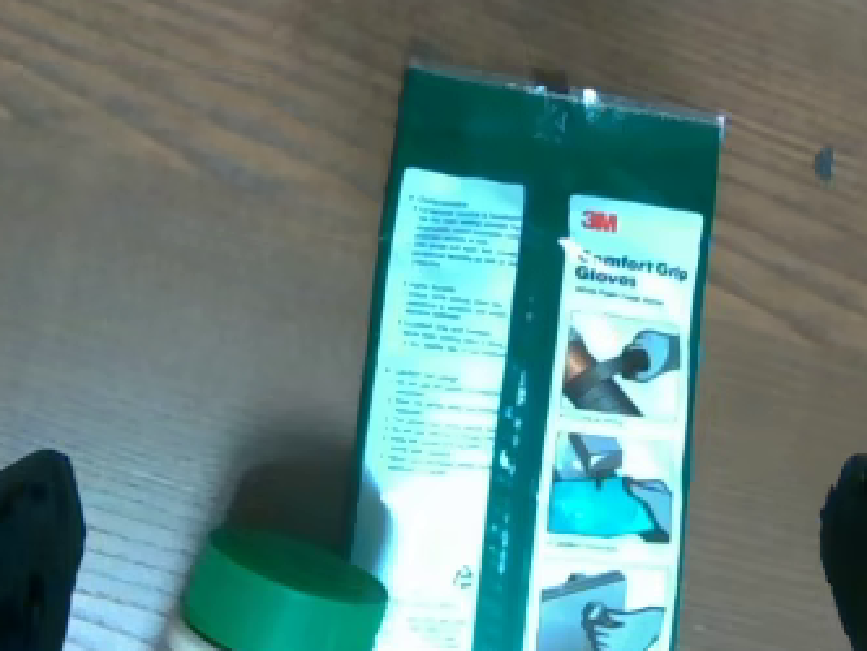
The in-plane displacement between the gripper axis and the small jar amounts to 5.0 cm left and 14.9 cm down.
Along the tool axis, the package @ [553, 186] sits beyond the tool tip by 24.9 cm.
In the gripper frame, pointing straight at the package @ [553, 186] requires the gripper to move down.
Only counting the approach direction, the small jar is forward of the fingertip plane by 10.4 cm.
